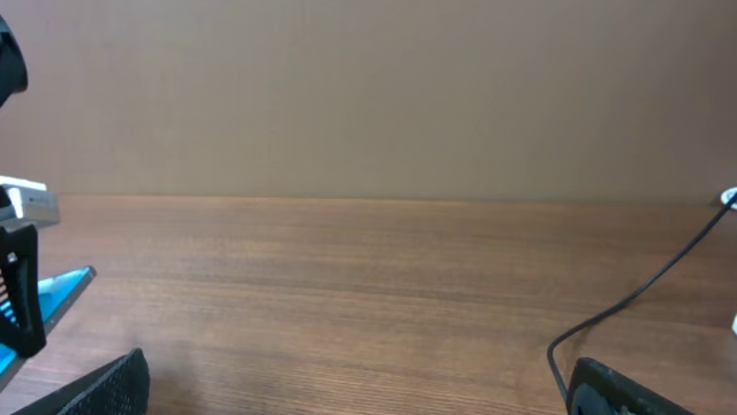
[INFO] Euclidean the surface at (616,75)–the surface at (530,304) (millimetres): 305
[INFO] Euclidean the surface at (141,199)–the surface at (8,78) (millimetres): 469
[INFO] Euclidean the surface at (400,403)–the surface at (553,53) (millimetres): 430
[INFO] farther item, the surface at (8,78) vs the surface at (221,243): surface at (221,243)
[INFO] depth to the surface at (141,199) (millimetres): 701
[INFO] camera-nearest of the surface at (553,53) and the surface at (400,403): surface at (400,403)
